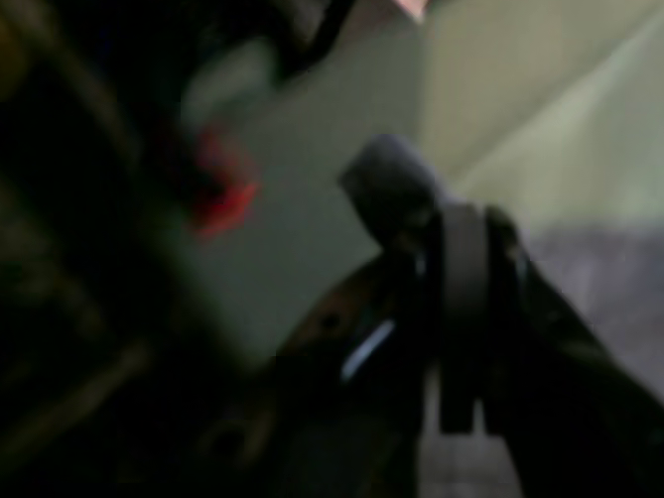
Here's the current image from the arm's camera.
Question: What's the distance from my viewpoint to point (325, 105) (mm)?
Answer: 322 millimetres.

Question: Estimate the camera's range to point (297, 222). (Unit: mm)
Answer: 293 millimetres.

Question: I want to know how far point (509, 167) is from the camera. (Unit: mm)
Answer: 303 millimetres.

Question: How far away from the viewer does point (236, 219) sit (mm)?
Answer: 295 millimetres.

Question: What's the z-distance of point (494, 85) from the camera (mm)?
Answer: 325 millimetres.

